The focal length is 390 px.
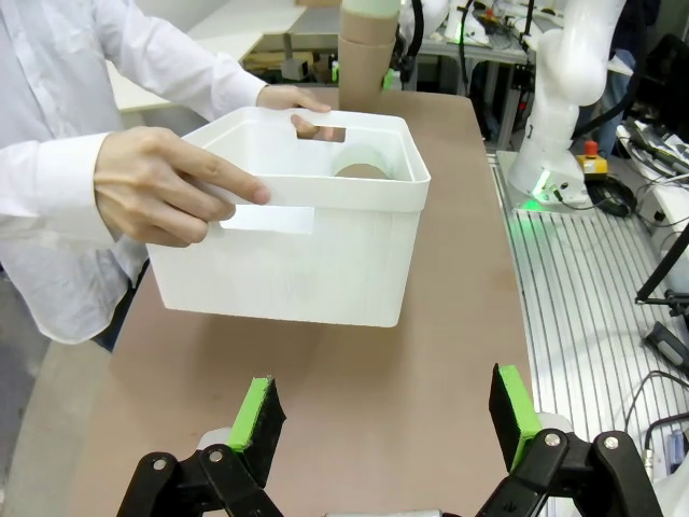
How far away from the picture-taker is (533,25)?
1.910 m

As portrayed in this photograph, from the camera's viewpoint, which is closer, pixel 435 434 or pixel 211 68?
pixel 435 434

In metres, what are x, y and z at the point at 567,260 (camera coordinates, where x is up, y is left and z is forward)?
(0.012, -0.502, 0.786)

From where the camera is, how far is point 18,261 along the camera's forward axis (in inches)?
18.29

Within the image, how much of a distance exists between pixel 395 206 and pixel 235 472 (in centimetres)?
24.9

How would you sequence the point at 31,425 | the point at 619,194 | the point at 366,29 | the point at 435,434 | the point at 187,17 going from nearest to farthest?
the point at 435,434 < the point at 366,29 < the point at 619,194 < the point at 31,425 < the point at 187,17

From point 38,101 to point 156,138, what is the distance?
33.8cm

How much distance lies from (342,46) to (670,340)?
0.826 meters

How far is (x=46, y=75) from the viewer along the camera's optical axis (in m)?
0.366

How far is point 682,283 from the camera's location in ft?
2.282

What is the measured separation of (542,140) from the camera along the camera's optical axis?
80.2 centimetres

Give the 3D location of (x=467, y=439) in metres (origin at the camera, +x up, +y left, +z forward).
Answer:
(-0.214, -0.150, 0.431)

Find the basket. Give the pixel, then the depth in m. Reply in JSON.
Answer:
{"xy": [290, 252], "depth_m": 0.337}

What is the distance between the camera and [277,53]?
352.3 cm

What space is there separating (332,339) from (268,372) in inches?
3.80

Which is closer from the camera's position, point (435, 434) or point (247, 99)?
point (435, 434)

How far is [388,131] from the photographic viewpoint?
53.1cm

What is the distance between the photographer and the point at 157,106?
1033mm
